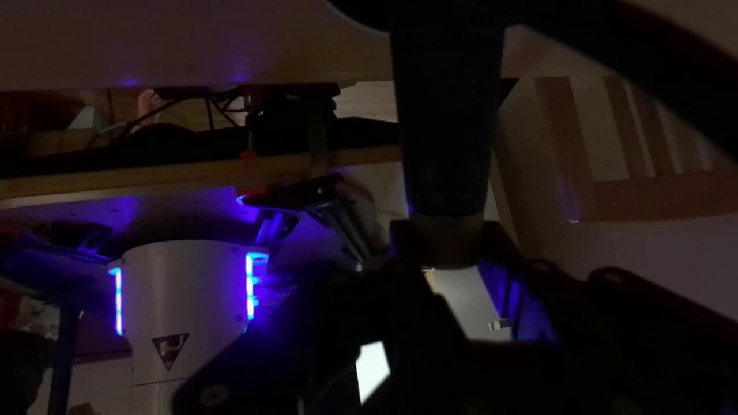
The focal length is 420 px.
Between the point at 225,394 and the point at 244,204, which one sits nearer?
the point at 225,394

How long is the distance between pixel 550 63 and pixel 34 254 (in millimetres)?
582

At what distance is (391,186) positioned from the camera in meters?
0.485

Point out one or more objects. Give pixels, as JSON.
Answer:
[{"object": "dark cylindrical tube", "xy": [447, 132]}]

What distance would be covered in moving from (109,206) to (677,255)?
93.6cm

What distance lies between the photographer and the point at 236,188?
1.399ft

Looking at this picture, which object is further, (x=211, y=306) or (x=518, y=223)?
(x=518, y=223)

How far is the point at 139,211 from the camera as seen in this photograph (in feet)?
1.473

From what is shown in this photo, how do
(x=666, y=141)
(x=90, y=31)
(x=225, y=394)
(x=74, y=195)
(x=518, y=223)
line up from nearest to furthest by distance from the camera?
(x=225, y=394)
(x=90, y=31)
(x=74, y=195)
(x=666, y=141)
(x=518, y=223)

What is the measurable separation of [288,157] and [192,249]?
160mm

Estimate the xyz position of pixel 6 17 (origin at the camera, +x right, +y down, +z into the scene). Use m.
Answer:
(-0.231, -0.121, 0.268)

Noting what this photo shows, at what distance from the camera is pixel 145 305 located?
18.22 inches

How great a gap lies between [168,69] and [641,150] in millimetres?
664

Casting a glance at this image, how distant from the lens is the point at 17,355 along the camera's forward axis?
46.69 inches

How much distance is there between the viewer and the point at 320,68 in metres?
0.360

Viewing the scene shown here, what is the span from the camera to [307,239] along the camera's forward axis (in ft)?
1.985

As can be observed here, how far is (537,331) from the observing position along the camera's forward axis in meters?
0.104

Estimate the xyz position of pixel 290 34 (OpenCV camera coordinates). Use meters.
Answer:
(-0.061, -0.131, 0.319)
